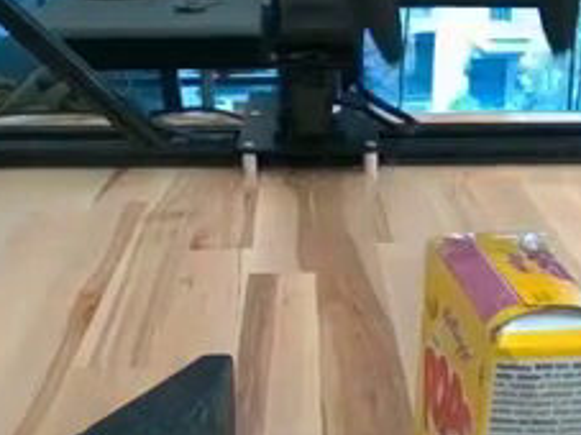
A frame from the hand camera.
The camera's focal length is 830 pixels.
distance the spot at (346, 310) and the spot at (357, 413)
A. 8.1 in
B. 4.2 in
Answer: B
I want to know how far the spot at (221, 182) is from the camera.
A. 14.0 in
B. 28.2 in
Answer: B
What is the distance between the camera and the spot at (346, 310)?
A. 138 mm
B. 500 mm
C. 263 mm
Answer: B
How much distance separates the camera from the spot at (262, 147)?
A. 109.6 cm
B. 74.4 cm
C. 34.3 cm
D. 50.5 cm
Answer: B
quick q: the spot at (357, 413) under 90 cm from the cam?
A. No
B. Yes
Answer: B
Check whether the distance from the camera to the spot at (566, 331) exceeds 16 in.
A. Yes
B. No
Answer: B
